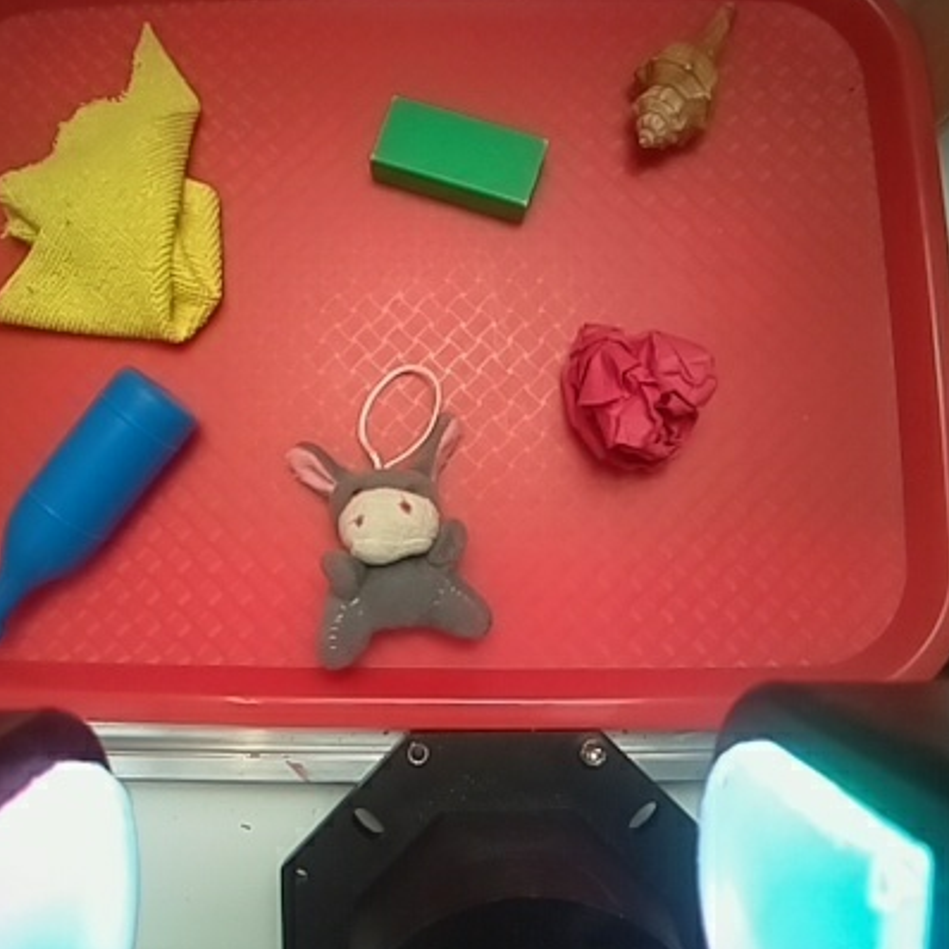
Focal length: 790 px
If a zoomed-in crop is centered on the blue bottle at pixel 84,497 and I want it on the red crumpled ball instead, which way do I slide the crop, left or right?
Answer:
Right
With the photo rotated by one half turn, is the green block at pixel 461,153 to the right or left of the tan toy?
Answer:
Right
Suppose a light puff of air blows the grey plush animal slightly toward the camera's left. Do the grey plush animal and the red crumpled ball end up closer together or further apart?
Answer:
Further apart
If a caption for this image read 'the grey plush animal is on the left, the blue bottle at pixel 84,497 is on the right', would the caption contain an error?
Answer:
Yes
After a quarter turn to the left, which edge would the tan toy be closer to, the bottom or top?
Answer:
Top
